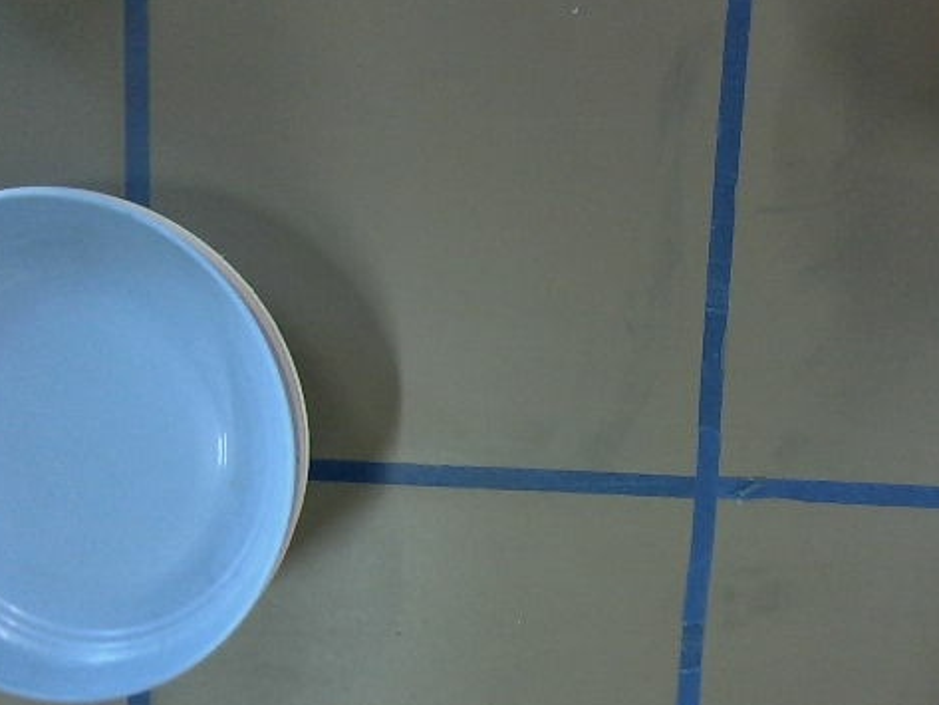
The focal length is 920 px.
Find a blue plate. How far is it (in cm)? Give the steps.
Position in the image: (124, 420)
Edges: (124, 201), (124, 694)
Size in the image = 694 - 201 = 493 px
Physical size: about 19.8 cm
Distance = focal length * physical size / size in the image = 920 * 19.8 / 493 = 36.9 cm
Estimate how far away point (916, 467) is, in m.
0.402
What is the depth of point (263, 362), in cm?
37.7
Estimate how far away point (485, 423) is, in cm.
39.8
